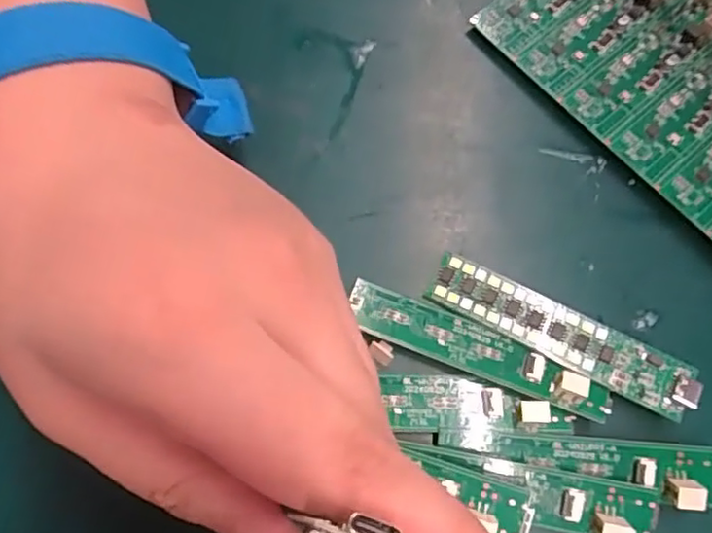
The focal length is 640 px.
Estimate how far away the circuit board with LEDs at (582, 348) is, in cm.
19.6
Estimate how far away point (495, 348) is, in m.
0.192
